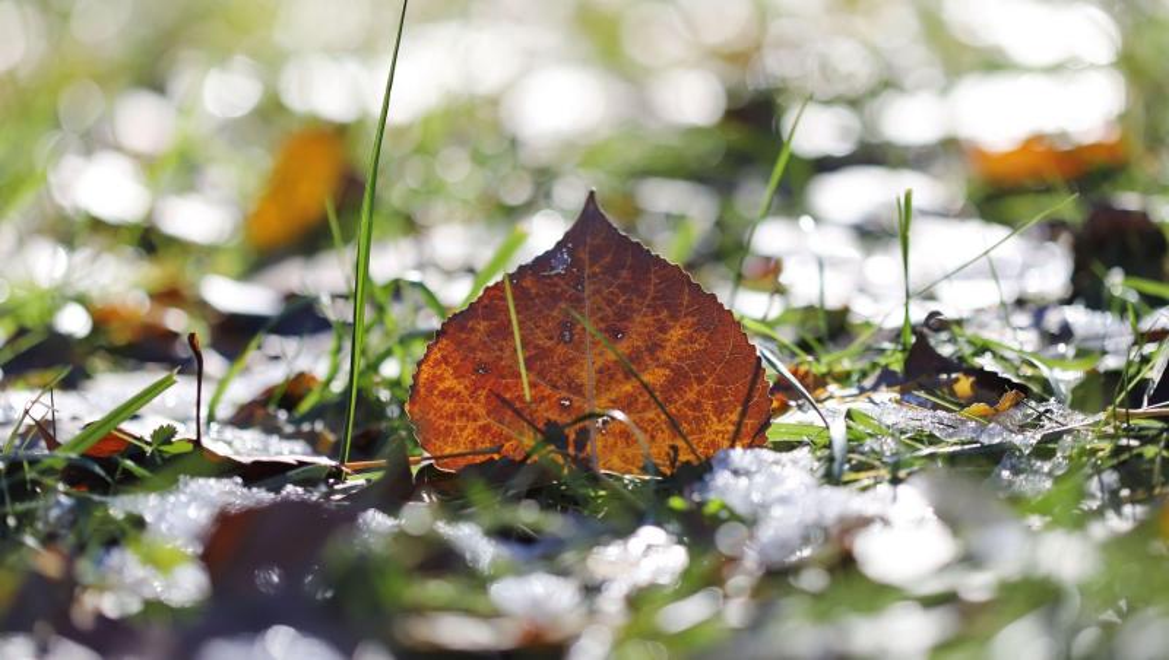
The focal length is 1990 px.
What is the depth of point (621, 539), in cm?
29.5
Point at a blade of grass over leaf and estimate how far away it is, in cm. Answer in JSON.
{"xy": [766, 200], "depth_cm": 36.7}
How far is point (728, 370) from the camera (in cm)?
31.9
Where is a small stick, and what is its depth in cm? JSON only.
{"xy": [420, 459], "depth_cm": 32.5}
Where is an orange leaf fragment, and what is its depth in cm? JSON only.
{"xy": [591, 367], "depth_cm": 32.2}
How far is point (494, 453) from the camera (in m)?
0.320
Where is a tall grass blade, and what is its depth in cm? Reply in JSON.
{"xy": [905, 262], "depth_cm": 34.8}
